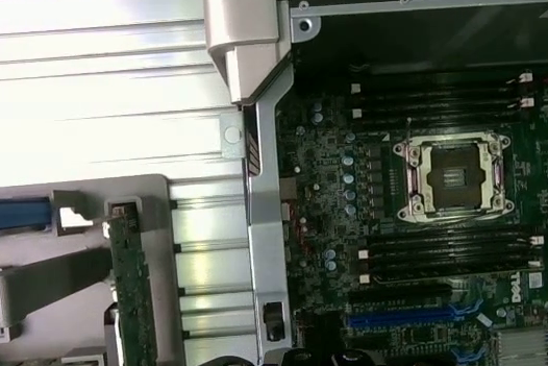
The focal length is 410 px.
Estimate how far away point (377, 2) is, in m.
0.202
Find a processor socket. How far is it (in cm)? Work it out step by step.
Pixel: (454, 173)
Opposite edges: (405, 180), (503, 174)
Size in pixels = √((503 - 405)² + (180 - 174)²) = 98 px
Physical size ≈ 8.6 cm
Depth = focal length · physical size / size in pixels = 410 · 8.6 / 98 = 36.0 cm
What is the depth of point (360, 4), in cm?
20.1
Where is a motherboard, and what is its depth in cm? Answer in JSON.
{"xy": [449, 202], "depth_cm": 35.3}
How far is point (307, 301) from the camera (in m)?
0.357
